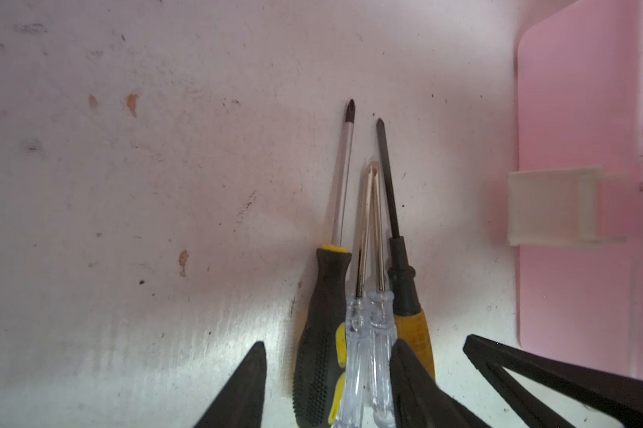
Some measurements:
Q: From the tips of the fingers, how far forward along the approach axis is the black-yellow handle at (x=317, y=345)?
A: 0.022 m
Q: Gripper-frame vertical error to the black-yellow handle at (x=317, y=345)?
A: Down by 0.021 m
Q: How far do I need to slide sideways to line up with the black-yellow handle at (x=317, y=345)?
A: Left by 0.003 m
